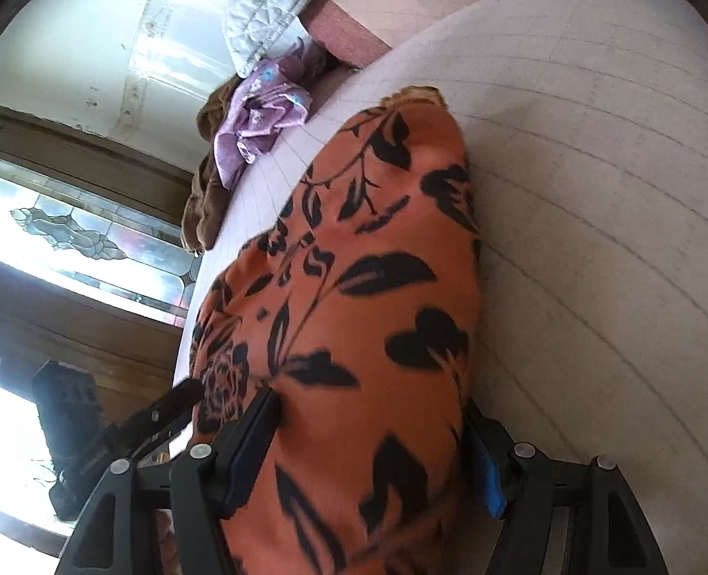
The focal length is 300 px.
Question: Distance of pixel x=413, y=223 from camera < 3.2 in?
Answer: No

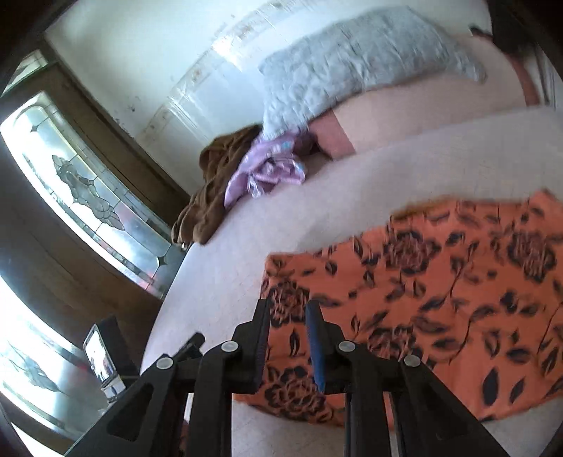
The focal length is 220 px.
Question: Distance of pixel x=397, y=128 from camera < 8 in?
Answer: No

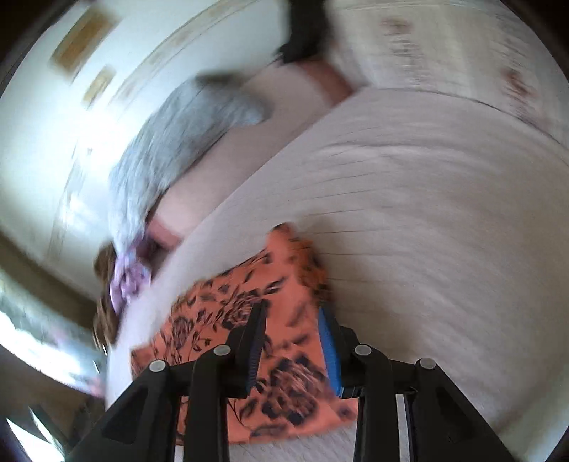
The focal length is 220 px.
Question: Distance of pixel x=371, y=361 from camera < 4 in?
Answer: Yes

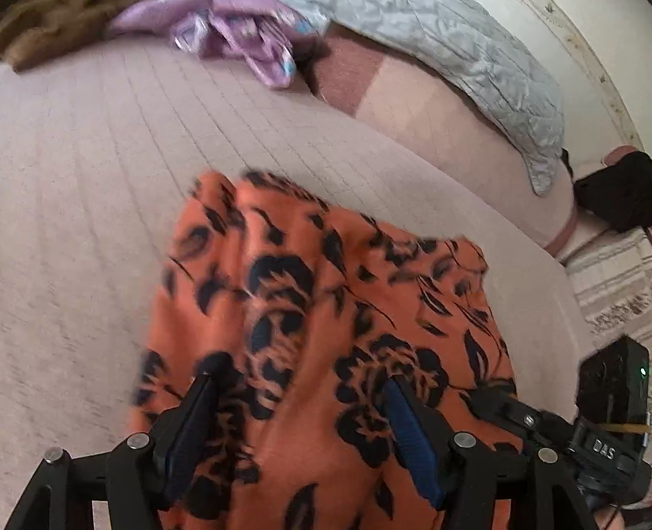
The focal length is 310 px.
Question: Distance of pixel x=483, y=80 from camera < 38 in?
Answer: Yes

